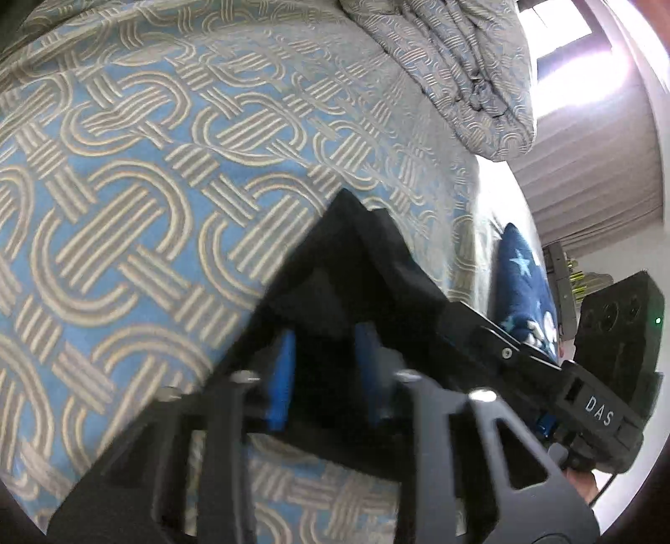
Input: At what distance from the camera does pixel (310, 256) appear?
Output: 5.5 in.
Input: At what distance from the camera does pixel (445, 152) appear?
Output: 13.9 in.
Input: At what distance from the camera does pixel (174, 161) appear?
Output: 4.3 in.
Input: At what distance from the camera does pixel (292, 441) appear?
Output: 4.0 in.
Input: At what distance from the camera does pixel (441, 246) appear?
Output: 9.8 in.
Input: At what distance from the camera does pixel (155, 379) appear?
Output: 3.1 in.
